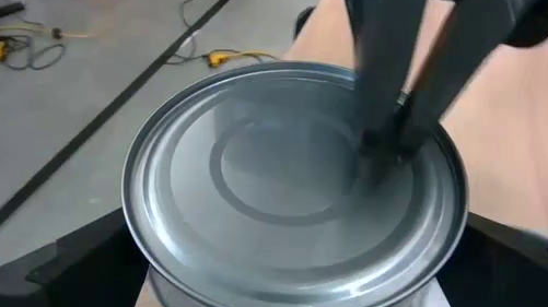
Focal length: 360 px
To point right at the silver-topped tin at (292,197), the image-frame shift for the gripper is up.
The range from the camera to the silver-topped tin is 0.09 metres.
